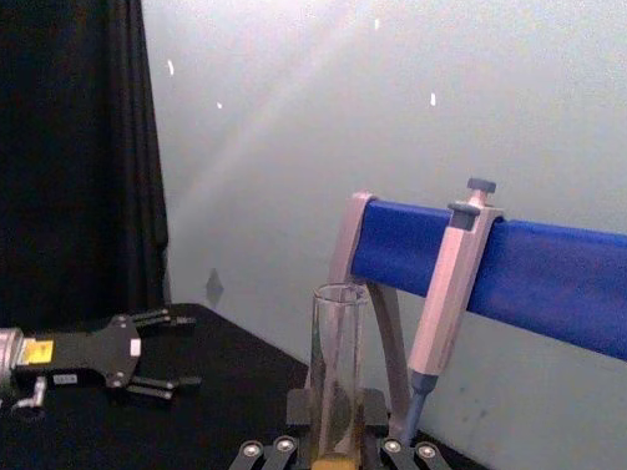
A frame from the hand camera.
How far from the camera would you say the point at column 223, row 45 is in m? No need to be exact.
Approximately 0.79 meters.
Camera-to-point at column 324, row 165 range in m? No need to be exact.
Approximately 0.64 meters.
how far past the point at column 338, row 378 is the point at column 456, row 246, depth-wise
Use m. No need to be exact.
Approximately 0.18 meters.
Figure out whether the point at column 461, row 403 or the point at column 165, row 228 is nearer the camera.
The point at column 461, row 403.
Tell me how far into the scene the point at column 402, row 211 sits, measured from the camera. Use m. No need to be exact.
Approximately 0.40 meters.
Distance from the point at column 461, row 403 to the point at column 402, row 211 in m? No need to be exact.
Approximately 0.24 meters.
